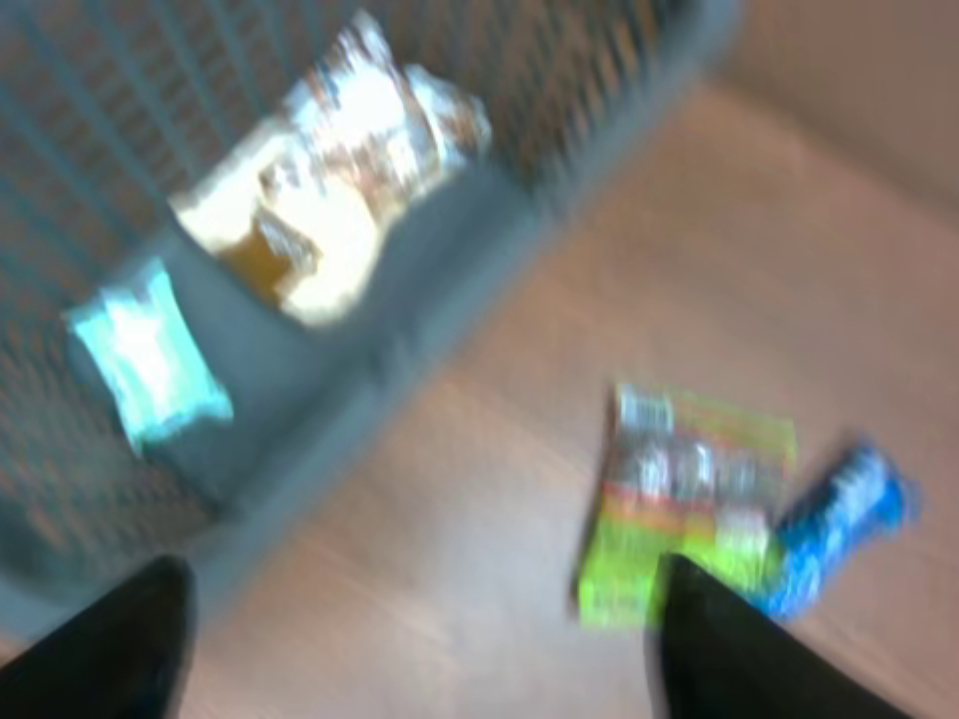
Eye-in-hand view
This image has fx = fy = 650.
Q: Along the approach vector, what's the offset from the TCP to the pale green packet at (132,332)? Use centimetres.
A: 37.6
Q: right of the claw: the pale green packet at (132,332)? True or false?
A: false
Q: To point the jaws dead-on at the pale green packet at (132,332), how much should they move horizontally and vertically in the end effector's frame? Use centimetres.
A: 21.0 to the left and 12.3 down
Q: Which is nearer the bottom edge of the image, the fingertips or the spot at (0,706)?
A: the spot at (0,706)
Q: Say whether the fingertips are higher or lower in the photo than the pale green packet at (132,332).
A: lower
